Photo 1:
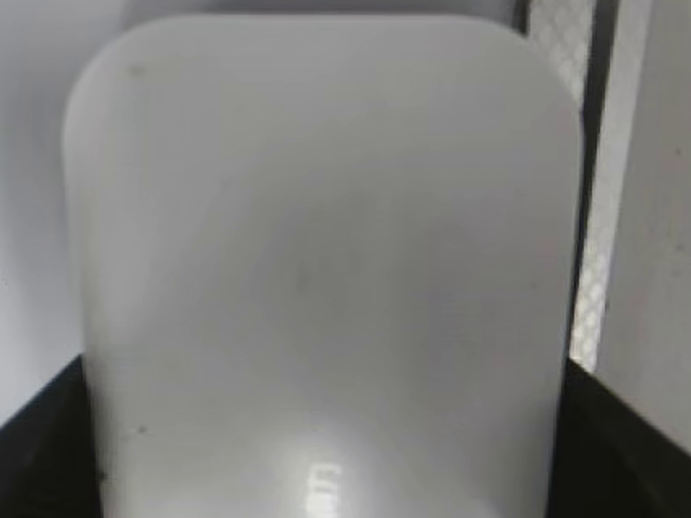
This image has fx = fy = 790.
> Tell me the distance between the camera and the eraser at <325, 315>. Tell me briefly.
3.9 inches, roughly.
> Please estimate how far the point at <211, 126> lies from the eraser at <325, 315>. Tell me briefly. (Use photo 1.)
approx 1.1 inches
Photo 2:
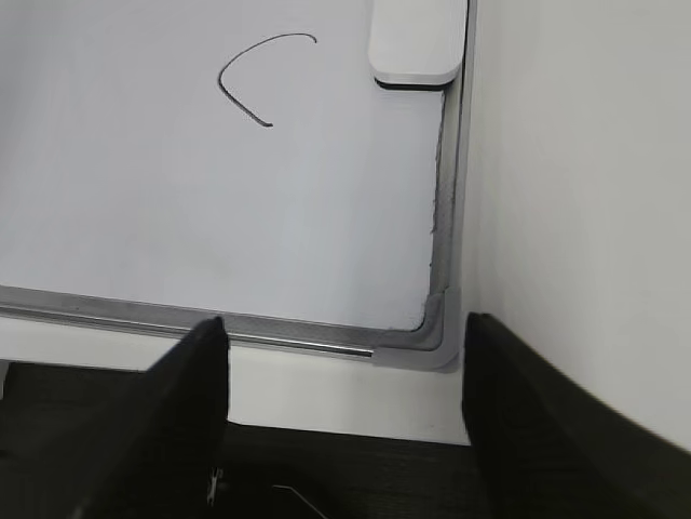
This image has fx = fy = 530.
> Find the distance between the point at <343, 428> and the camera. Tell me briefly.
About 11.8 inches.
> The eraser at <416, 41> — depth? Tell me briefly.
The camera is 14.5 inches from the eraser at <416, 41>.
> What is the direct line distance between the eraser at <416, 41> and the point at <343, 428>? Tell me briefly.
roughly 10.2 inches
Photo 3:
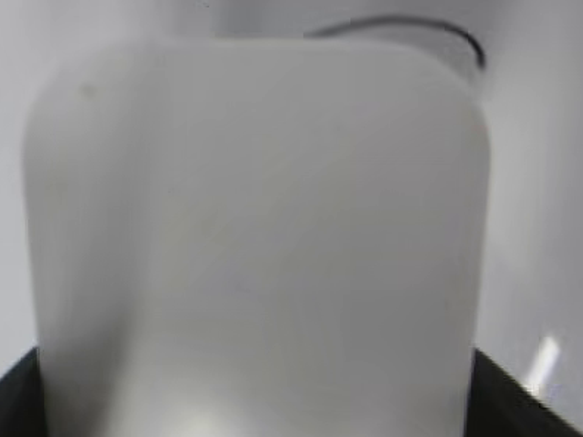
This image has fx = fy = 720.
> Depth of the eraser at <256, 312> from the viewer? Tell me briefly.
Looks like 3.9 inches.
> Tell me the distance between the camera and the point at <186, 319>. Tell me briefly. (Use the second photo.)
Its depth is about 12.8 inches.
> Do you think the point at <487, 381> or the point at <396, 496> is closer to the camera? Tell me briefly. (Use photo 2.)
The point at <487, 381> is closer.
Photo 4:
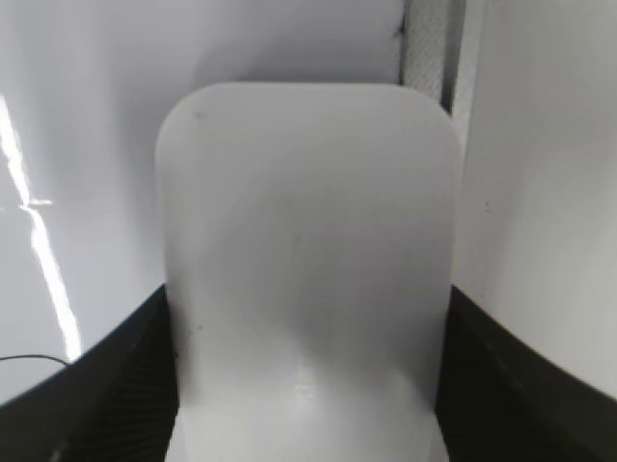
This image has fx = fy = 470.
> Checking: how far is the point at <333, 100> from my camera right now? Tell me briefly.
The point at <333, 100> sits about 3.6 inches away.
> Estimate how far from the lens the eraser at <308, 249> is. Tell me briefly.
The eraser at <308, 249> sits about 3.8 inches away.
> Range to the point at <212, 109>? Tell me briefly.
3.6 inches or so.
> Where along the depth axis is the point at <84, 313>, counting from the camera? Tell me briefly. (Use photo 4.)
Roughly 5.8 inches.
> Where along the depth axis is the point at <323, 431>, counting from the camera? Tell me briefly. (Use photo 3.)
Its depth is about 4.1 inches.
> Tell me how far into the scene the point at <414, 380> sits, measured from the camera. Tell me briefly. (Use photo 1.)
About 4.1 inches from the camera.
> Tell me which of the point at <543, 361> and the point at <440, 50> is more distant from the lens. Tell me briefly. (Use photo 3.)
the point at <543, 361>
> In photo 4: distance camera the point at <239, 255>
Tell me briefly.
3.8 inches.
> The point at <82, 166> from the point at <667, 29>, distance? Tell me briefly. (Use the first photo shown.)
~3.6 inches
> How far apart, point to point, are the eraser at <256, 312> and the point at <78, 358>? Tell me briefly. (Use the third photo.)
Just about 1.0 inches.
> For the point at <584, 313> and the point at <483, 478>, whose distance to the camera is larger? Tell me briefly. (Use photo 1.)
The point at <584, 313> is further away.
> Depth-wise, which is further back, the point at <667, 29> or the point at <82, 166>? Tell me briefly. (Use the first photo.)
That would be the point at <667, 29>.
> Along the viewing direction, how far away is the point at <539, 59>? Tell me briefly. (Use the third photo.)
Depth: 7.2 inches.
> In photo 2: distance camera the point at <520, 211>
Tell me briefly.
Roughly 13.2 inches.
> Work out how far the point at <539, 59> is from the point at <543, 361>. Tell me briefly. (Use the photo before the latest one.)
Close to 3.5 inches.
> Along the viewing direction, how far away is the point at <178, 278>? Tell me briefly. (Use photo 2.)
It's roughly 13.1 inches from the lens.
